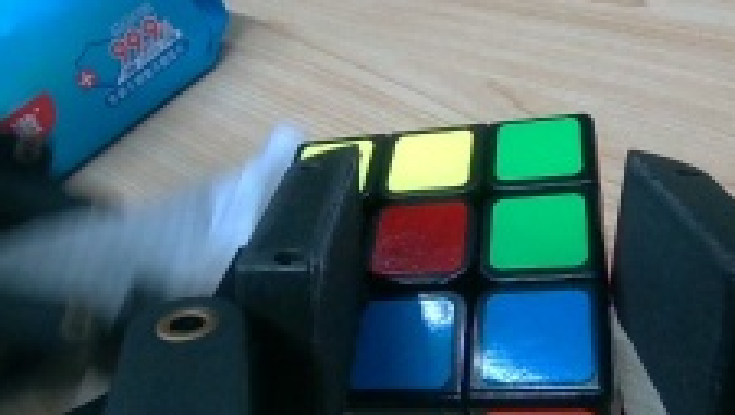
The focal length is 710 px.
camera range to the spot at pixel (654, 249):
8.6 centimeters
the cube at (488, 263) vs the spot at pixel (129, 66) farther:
the spot at pixel (129, 66)
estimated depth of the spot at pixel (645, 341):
9.0 centimeters
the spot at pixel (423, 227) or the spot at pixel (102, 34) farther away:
the spot at pixel (102, 34)
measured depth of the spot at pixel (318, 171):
9.4 centimeters
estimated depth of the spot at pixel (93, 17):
24.3 centimeters
